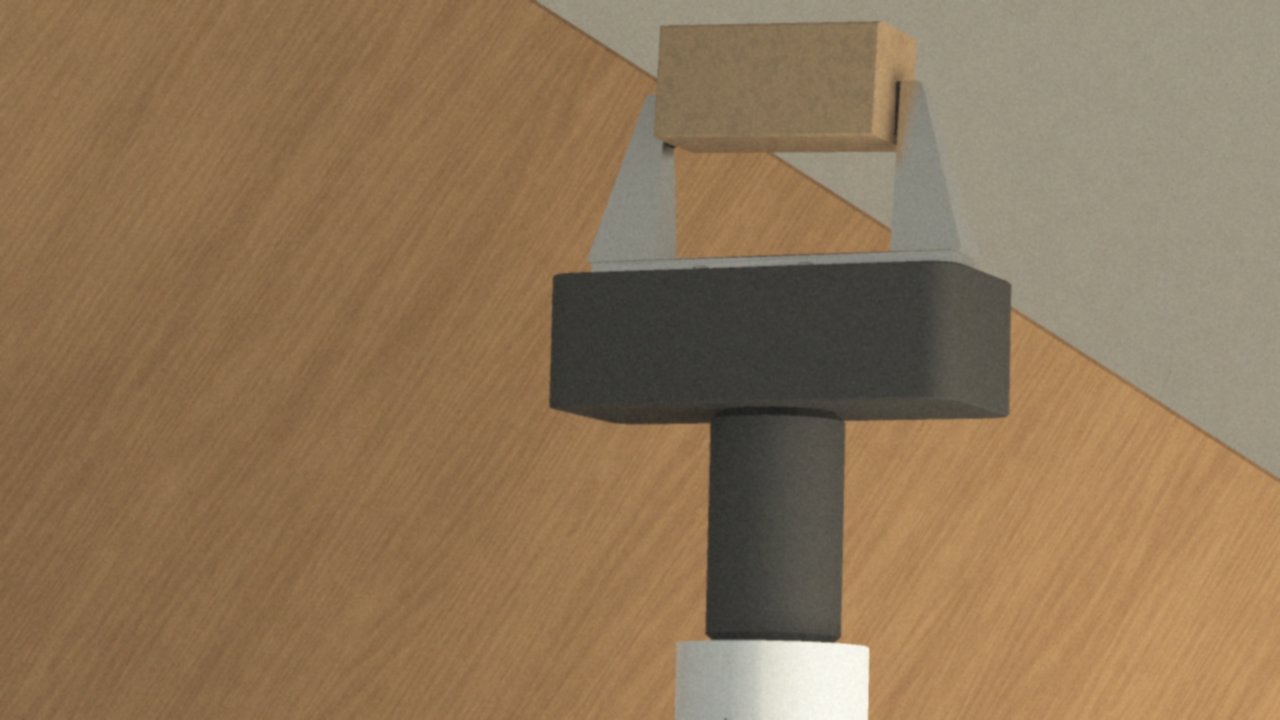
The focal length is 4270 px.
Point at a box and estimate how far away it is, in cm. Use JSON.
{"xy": [781, 86], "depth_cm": 129.0}
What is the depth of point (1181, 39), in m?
2.48
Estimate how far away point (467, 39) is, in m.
1.52
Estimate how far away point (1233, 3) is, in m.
2.48
